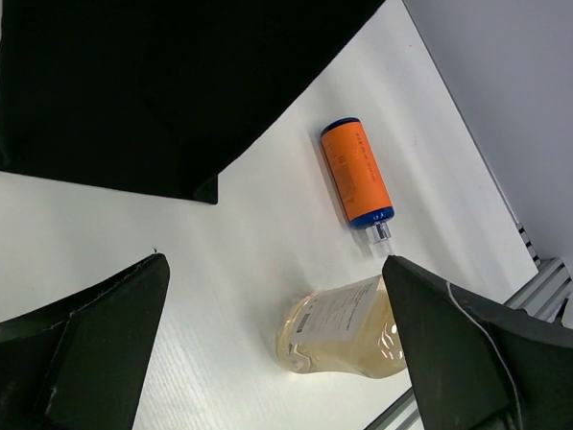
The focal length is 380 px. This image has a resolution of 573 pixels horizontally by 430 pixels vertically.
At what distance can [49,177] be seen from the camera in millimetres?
324

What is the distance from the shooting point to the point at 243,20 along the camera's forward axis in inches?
8.66

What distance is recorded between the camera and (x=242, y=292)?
38.4 centimetres

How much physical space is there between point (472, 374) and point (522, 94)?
79.8 cm

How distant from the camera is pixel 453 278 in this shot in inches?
22.06

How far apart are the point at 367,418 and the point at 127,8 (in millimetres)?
436

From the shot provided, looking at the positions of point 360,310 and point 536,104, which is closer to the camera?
point 360,310

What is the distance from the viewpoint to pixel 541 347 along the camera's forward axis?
6.2 cm

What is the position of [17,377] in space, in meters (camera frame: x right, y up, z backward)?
(-0.046, -0.028, -0.063)

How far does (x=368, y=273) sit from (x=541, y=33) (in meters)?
0.564

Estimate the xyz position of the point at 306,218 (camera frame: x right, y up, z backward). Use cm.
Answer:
(2.4, -0.4, -45.6)

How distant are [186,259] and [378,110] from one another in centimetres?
39.8

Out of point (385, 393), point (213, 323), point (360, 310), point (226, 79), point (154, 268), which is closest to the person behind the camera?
point (154, 268)

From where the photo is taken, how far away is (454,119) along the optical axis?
2.332ft

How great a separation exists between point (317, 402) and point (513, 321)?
1.144ft

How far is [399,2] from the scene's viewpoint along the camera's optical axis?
2.456 ft

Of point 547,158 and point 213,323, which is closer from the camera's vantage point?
point 213,323

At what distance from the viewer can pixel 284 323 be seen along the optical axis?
1.290 feet

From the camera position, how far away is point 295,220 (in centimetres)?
44.7

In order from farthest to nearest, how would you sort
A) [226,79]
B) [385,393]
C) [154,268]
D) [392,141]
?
[392,141]
[385,393]
[226,79]
[154,268]

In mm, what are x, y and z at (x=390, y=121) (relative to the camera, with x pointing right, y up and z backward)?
(167, 151, -604)

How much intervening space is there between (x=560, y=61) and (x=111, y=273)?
78.6 centimetres

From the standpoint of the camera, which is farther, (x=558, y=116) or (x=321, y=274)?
(x=558, y=116)
